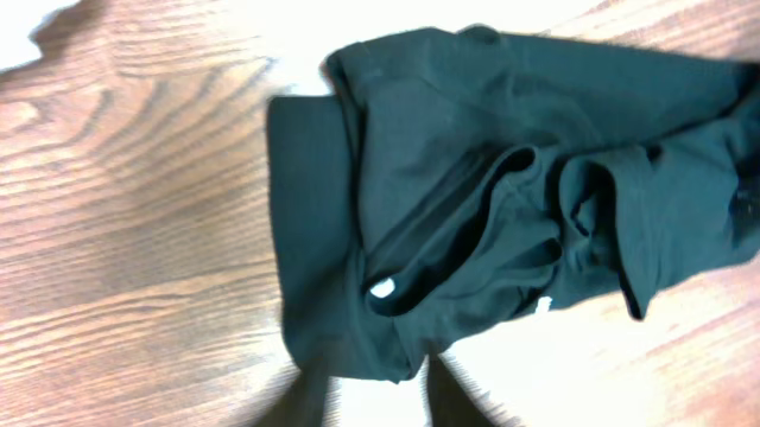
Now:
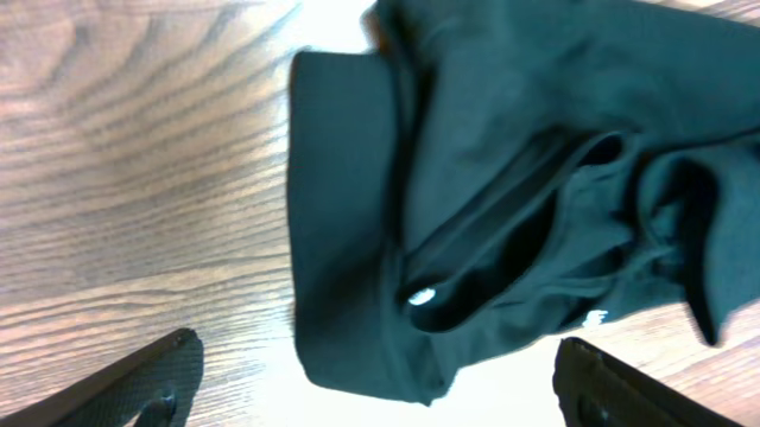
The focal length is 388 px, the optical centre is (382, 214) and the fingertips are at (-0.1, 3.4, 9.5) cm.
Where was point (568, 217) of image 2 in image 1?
[499, 217]
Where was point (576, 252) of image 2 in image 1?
[511, 245]
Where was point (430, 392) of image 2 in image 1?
[397, 370]
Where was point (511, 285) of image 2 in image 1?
[453, 274]
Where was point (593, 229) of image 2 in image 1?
[525, 226]
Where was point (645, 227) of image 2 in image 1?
[568, 221]
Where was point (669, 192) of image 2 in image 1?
[584, 191]
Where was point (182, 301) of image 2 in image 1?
[188, 303]
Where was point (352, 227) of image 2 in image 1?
[324, 235]
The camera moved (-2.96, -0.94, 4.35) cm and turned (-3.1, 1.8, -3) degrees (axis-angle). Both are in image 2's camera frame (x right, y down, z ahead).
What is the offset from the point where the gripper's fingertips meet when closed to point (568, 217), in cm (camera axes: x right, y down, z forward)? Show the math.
In image 1: (499, 217)
Lens distortion: small
Without the rotation = (499, 217) rotated by (3.1, -1.8, 3) degrees = (486, 202)
Shift in x = 486 - 568 = -82 px
Pixels from centre = 486 - 382 = 104 px
Depth = (focal length * move right - pixels from centre * move ahead) / shift = (388 * (-2.96) - 104 * 4.35) / (-82) = (-1148.48 - 452.4) / (-82) = -1600.88 / (-82) = 19.5 cm
Right of the camera = (x - centre x) * depth / focal length = (568 - 382) * 19.5 / 388 = 9.3 cm
Down from the camera = (y - centre y) * depth / focal length = (217 - 214) * 19.5 / 388 = 0.2 cm
From the fingertips = (right, down, depth) - fingertips = (9.3, 0.2, 19.5) - (-0.1, 3.4, 9.5) = (9.4, -3.2, 10.0) cm
Between the fingers? no
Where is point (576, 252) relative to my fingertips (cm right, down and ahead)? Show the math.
In image 1: (511, 245)
Lens distortion: small
Without the rotation = (511, 245) rotated by (3.1, -1.8, 3) degrees = (496, 230)
Shift in x = 496 - 576 = -80 px
Pixels from centre = 496 - 382 = 114 px
Depth = (focal length * move right - pixels from centre * move ahead) / shift = (388 * (-2.96) - 114 * 4.35) / (-80) = (-1148.48 - 495.9) / (-80) = -1644.38 / (-80) = 20.6 cm
Right of the camera = (x - centre x) * depth / focal length = (576 - 382) * 20.6 / 388 = 10.3 cm
Down from the camera = (y - centre y) * depth / focal length = (252 - 214) * 20.6 / 388 = 2.0 cm
From the fingertips = (right, down, depth) - fingertips = (10.3, 2.0, 20.6) - (-0.1, 3.4, 9.5) = (10.4, -1.4, 11.1) cm
Between the fingers? no
